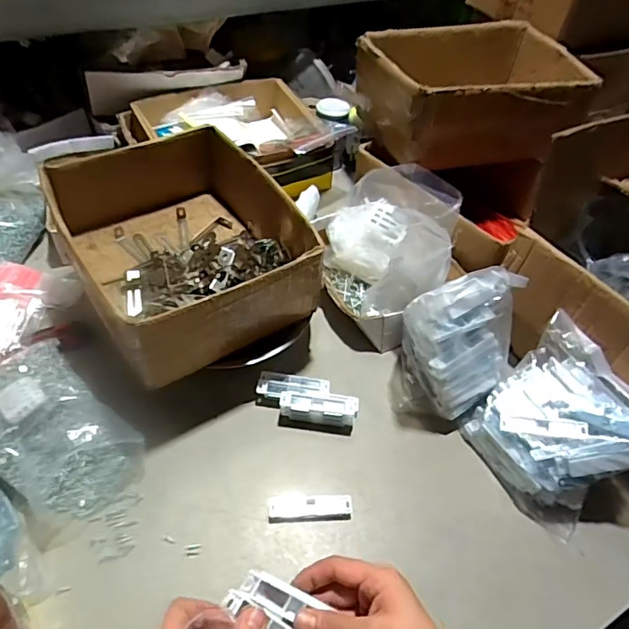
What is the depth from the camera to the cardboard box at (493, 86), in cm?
85.3
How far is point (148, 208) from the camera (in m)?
0.598
